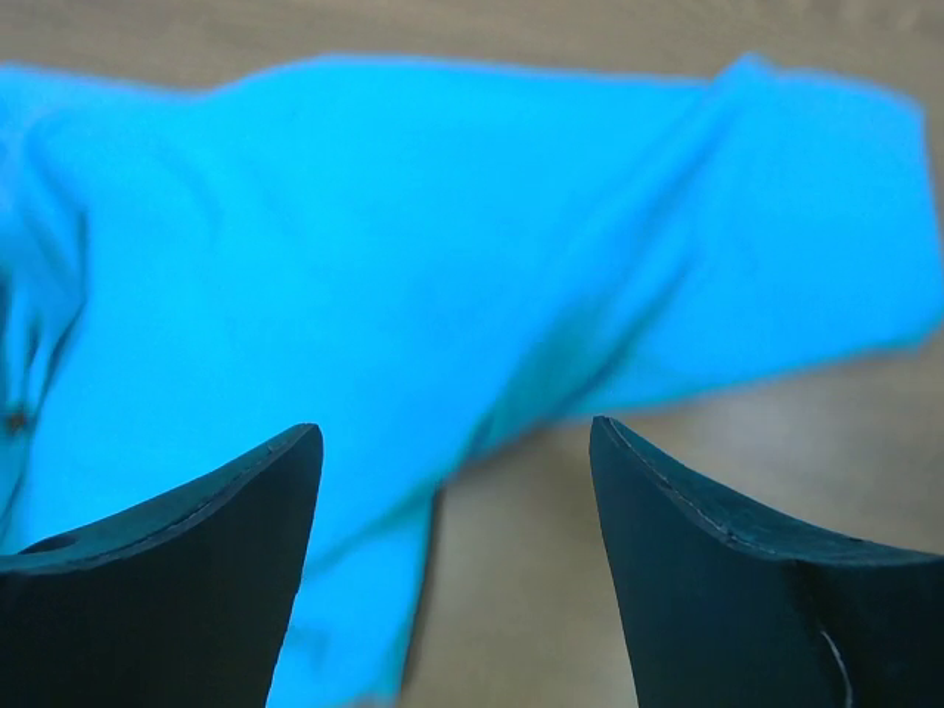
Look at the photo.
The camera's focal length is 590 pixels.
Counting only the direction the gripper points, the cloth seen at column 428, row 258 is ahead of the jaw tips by 6 inches.
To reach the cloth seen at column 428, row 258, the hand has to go left.
